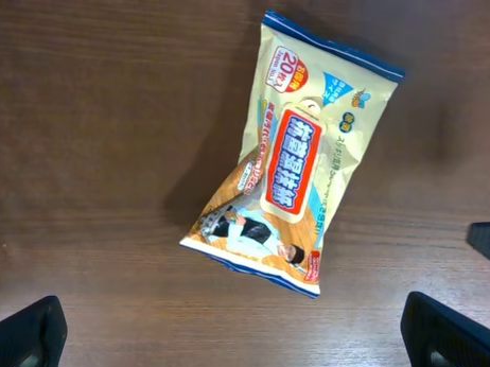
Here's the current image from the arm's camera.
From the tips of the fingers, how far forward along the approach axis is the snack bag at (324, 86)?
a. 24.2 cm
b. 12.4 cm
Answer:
a
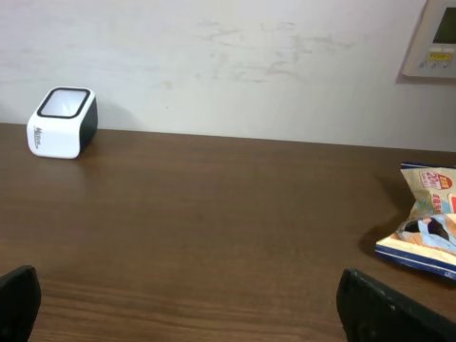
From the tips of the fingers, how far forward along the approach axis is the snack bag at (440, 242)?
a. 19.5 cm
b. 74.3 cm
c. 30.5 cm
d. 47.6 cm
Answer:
a
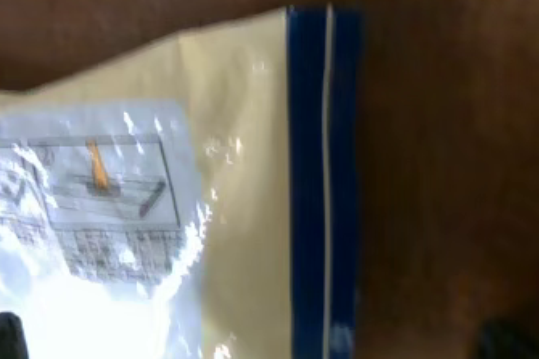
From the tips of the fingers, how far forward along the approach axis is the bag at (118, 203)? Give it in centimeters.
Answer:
1.7 cm
